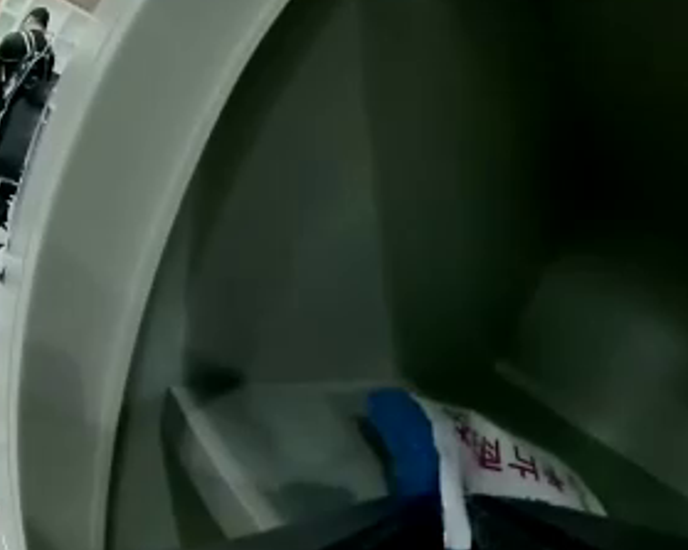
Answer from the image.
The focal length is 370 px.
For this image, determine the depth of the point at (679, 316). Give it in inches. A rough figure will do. approximately 10in
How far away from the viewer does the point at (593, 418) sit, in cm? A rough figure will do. approximately 31cm
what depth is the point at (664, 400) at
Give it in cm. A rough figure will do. approximately 26cm
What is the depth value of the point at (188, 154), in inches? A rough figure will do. approximately 4in
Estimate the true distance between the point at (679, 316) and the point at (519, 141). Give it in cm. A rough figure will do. approximately 25cm
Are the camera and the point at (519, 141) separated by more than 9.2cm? yes
